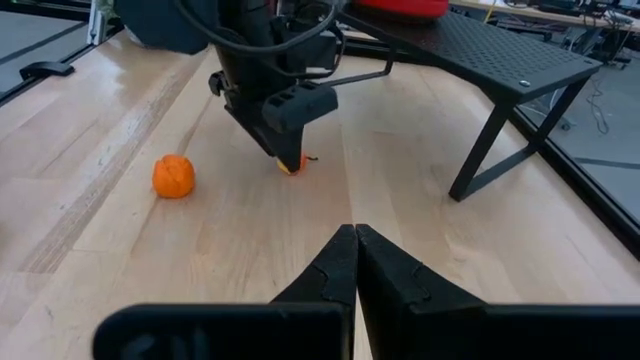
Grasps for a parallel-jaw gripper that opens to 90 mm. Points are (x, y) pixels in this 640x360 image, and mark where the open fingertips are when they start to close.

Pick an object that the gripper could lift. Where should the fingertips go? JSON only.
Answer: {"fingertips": [[142, 190], [206, 178]]}

